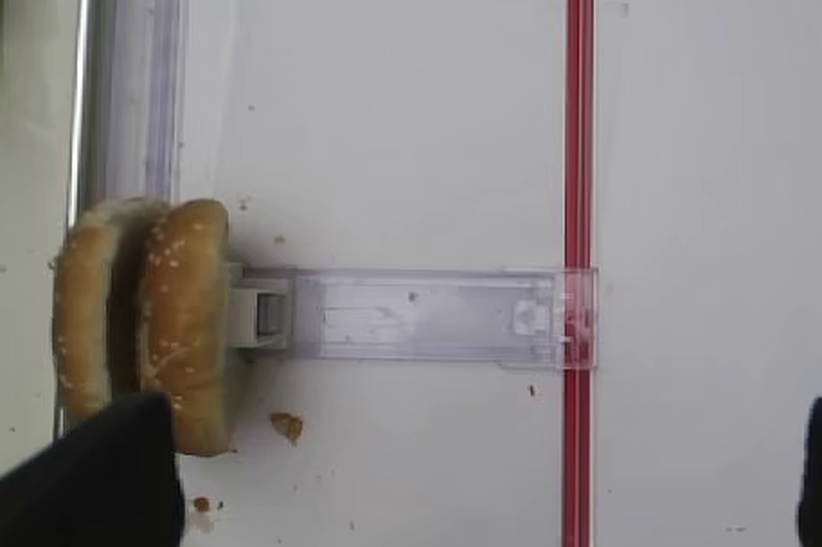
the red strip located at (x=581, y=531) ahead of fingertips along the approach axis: 0.163 m.
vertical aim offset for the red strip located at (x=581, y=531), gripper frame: Down: 0.153 m.
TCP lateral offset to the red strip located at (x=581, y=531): Right: 0.034 m.
